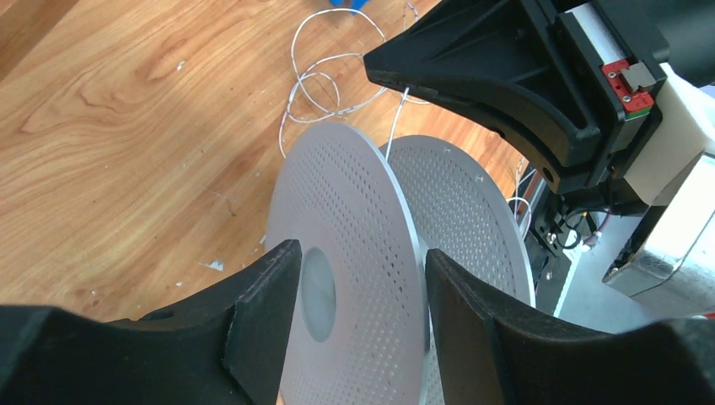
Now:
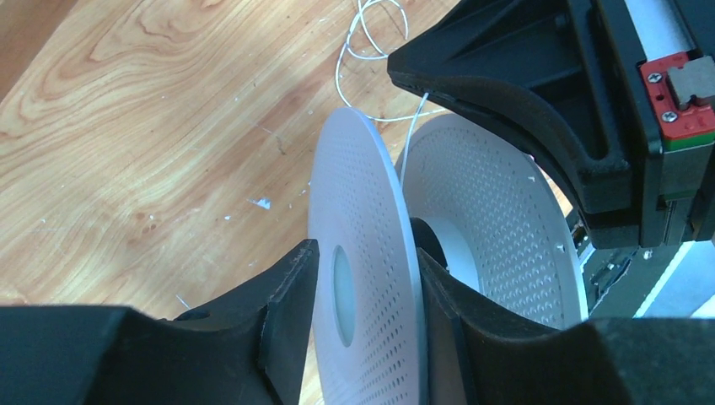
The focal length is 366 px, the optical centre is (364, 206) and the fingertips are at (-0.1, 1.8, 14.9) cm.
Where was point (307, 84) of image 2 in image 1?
[253, 149]
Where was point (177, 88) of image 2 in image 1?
[121, 157]
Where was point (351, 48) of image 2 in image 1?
[291, 115]
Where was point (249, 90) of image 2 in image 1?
[197, 156]
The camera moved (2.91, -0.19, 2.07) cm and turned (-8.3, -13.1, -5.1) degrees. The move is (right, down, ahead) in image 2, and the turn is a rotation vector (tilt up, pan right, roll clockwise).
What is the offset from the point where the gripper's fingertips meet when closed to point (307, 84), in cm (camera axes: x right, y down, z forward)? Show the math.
Match in image 1: (253, 149)
Lens distortion: small
Corrected for the turn = (253, 149) rotated by (8.3, 13.1, 5.1) degrees = (345, 90)
Shift in x = 345 - 307 = 38 px
Pixels from centre = 345 - 364 = -19 px
Depth = (focal length * move right - pixels from centre * move ahead) / shift = (366 * 2.91 - (-19) * 2.07) / 38 = (1065.06 - (-39.33)) / 38 = 1104.39 / 38 = 29.1 cm
Right of the camera = (x - centre x) * depth / focal length = (307 - 364) * 29.1 / 366 = -4.5 cm
Down from the camera = (y - centre y) * depth / focal length = (84 - 206) * 29.1 / 366 = -9.7 cm
From the fingertips = (right, down, depth) - fingertips = (-4.5, -9.7, 29.1) - (-0.1, 1.8, 14.9) = (-4.4, -11.5, 14.2) cm
Between the fingers? no
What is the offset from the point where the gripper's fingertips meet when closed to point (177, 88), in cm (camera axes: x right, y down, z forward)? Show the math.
Match in image 1: (121, 157)
Lens distortion: small
Corrected for the turn = (121, 157) rotated by (8.3, 13.1, 5.1) degrees = (229, 94)
Shift in x = 229 - 177 = 52 px
Pixels from centre = 229 - 364 = -135 px
Depth = (focal length * move right - pixels from centre * move ahead) / shift = (366 * 2.91 - (-135) * 2.07) / 52 = (1065.06 - (-279.45)) / 52 = 1344.51 / 52 = 25.9 cm
Right of the camera: about -13.3 cm
Down from the camera: about -8.5 cm
From the fingertips = (right, down, depth) - fingertips = (-13.3, -8.5, 25.9) - (-0.1, 1.8, 14.9) = (-13.2, -10.3, 11.0) cm
Between the fingers? no
